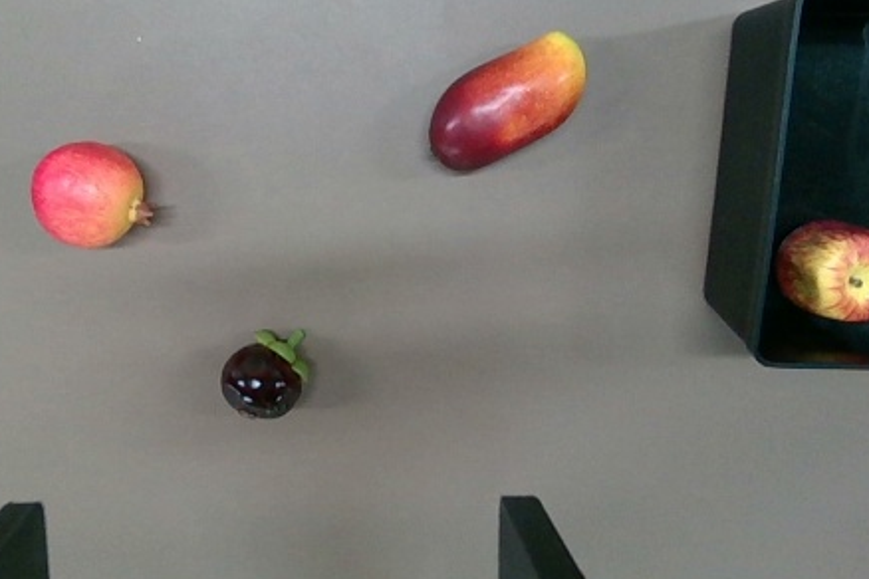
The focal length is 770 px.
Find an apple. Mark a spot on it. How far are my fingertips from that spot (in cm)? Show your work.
Where the fingertips would meet: at (277, 517), depth: about 16.4 cm
Apple: at (840, 272), depth: about 51.6 cm
Ahead = object depth - fingertip depth = 51.6 - 16.4 = 35.2 cm
Right of the fingertips: about 35.9 cm
Down from the fingertips: about -3.1 cm
Total distance = sqrt(ahead^2 + right^2 + down^2) = sqrt(35.2^2 + 35.9^2 + (-3.1)^2) = 50.4 cm
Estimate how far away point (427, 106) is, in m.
0.569
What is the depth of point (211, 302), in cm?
60.9
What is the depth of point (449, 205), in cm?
58.3
